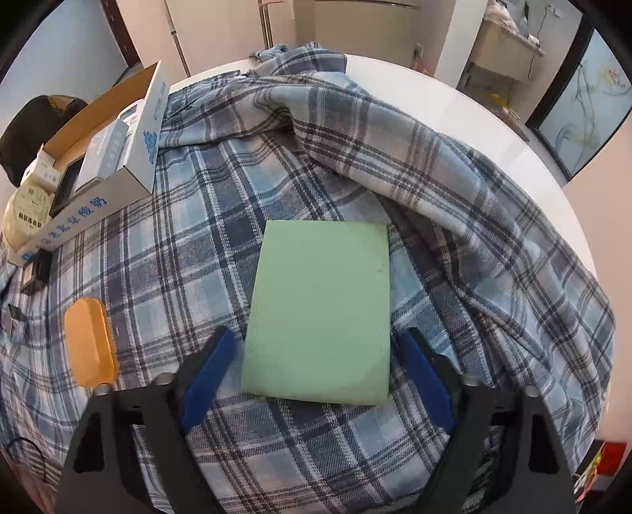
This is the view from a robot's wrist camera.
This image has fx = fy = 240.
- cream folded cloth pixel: cream folded cloth not visible
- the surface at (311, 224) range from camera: 13.5 centimetres
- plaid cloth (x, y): (454, 190)
